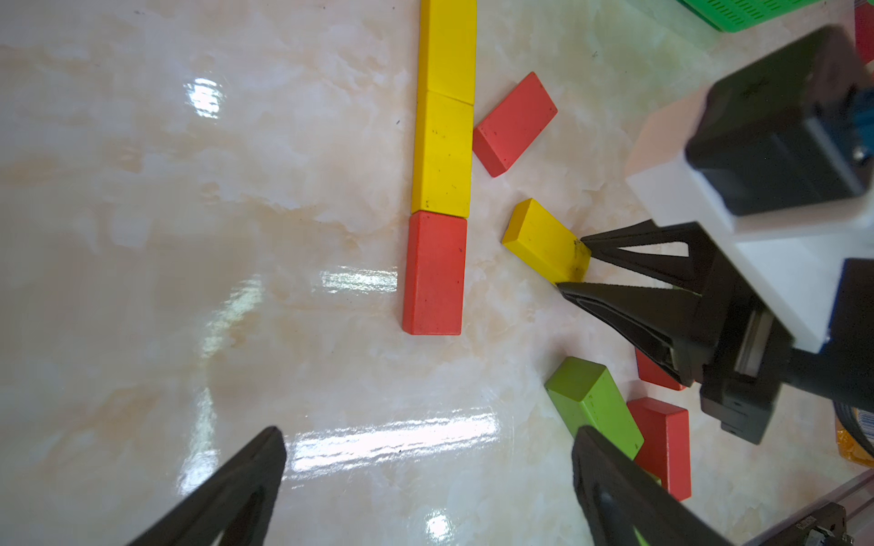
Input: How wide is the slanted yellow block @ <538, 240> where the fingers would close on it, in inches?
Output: 1.3 inches.
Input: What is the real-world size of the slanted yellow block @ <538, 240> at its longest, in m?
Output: 0.062 meters.
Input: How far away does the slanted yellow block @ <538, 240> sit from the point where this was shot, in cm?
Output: 18.6 centimeters.
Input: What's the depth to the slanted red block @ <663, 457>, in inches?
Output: 8.2 inches.
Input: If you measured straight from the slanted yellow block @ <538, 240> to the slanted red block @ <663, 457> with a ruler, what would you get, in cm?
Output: 16.8 centimeters.
